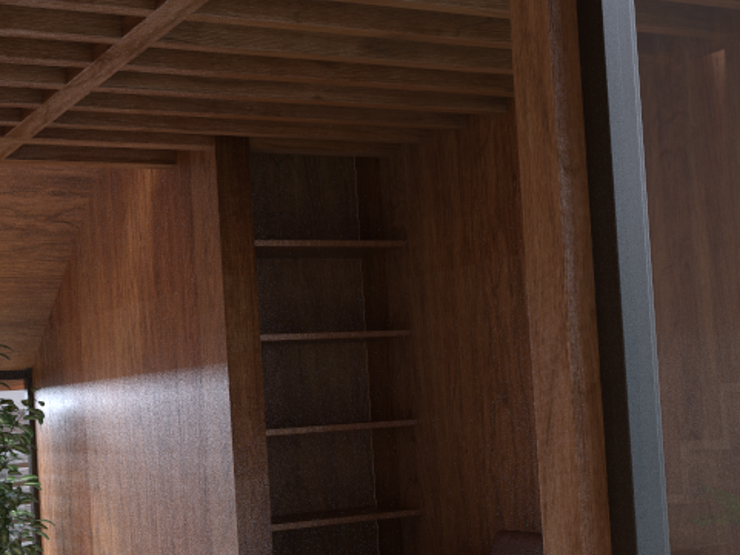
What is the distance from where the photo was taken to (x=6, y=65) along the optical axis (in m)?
4.26

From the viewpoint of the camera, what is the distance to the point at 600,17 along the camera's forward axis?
6.74 feet

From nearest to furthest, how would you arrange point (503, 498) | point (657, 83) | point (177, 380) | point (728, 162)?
point (728, 162), point (657, 83), point (503, 498), point (177, 380)

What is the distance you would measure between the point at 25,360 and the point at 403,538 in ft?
9.96

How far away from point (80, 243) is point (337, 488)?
6.70ft

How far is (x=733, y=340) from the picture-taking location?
1.84 m

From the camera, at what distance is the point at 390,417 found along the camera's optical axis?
5.93m

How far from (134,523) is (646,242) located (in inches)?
189

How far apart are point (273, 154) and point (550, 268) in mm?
4027

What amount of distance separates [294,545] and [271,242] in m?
1.35

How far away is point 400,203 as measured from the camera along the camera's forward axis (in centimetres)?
583

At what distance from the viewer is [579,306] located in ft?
6.73

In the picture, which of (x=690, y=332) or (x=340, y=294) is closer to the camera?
(x=690, y=332)

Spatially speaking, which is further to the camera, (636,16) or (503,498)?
(503,498)

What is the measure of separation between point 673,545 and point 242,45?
246 cm

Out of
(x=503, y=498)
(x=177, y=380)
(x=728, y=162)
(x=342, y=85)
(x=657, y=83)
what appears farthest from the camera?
(x=177, y=380)

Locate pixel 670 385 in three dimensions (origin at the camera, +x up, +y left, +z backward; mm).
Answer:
(-156, -434, -1958)

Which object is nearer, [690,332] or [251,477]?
[690,332]

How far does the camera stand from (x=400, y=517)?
5856mm

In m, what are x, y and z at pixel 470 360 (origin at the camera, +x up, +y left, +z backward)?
(-0.33, -0.39, -5.36)

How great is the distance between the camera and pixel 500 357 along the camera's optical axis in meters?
5.17

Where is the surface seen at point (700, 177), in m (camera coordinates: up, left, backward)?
(0.14, -0.46, -1.90)

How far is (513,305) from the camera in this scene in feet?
16.7
